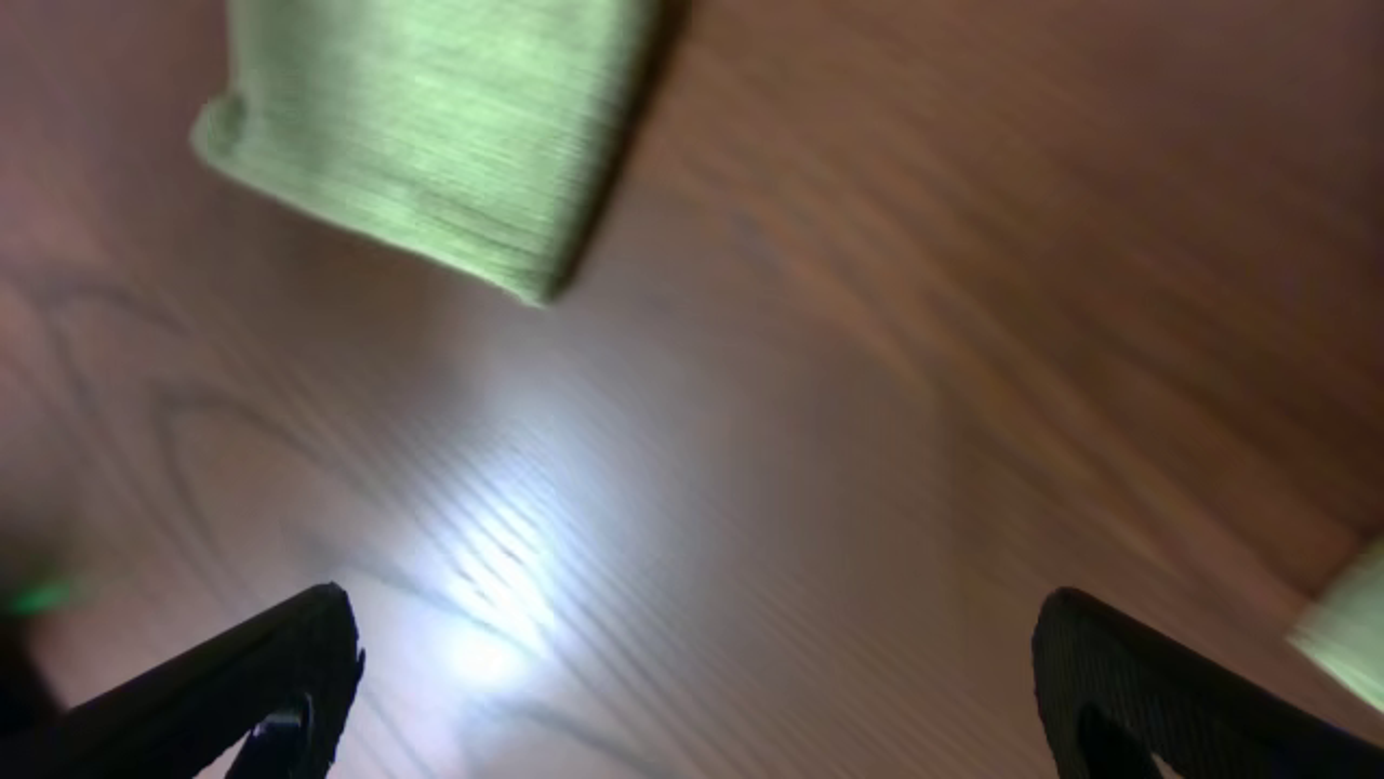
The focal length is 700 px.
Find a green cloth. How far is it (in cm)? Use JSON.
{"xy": [416, 115], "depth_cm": 26.2}
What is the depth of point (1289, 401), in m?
0.231
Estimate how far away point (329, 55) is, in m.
0.263
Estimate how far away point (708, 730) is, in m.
0.275
